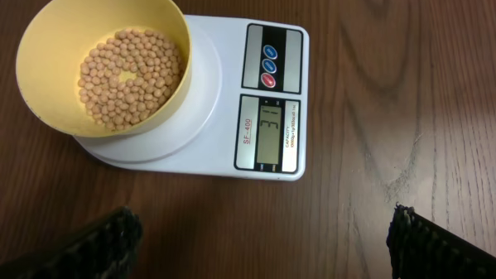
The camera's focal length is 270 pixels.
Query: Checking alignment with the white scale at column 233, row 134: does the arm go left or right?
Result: left
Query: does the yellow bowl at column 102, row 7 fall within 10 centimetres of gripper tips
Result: No
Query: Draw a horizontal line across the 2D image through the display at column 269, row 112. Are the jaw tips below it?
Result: Yes
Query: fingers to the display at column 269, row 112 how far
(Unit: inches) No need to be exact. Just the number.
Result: 6
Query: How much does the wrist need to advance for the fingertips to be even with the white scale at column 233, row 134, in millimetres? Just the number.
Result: 140
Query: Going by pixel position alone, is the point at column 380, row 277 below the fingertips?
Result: Yes
